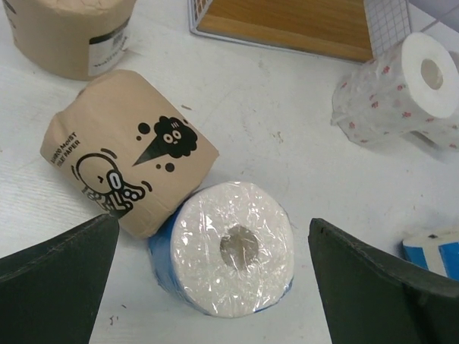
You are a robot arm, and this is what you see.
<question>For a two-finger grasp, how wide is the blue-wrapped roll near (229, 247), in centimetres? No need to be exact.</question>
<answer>About 11 cm</answer>
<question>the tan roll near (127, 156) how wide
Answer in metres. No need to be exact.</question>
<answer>About 0.11 m</answer>
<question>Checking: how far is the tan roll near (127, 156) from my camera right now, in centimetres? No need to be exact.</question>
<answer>About 25 cm</answer>
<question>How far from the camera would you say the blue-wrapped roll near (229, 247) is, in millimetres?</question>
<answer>About 262 mm</answer>
